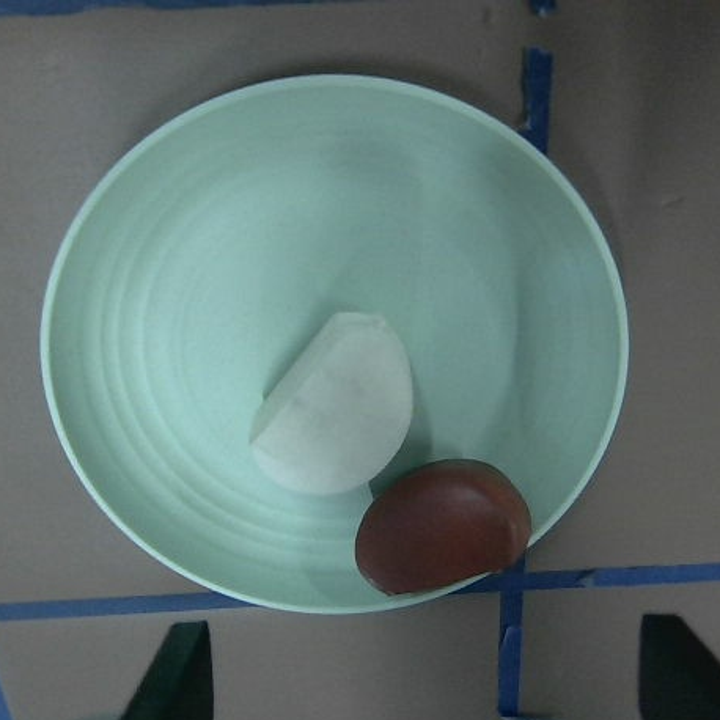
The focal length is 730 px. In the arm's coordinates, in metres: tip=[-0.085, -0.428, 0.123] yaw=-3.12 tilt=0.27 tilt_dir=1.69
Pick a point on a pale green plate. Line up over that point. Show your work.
Pale green plate: at (291, 203)
Where the gripper would land: (395, 454)
Error right in the picture ≈ -0.032 m
Error up in the picture ≈ 0.077 m
Picture right, in the arm's axes = (cos(yaw), sin(yaw)) = (cos(-3.12), sin(-3.12)) = (-1.000, -0.022)
Picture up, in the arm's axes = (-sin(yaw), cos(yaw)) = (0.022, -1.000)
Move = error right × picture right + error up × picture up = -0.032 × (-1.000, -0.022) + 0.077 × (0.022, -1.000) = (0.034, -0.076) m
Target = tip + move = (-0.085, -0.428) + (0.034, -0.076) = (-0.051, -0.504) m
Distance to move = √(0.034² + (-0.076)²) = 0.083 m
Lined up to begin with (within 0.02 m)? 0.083 ≥ 0.02, so no
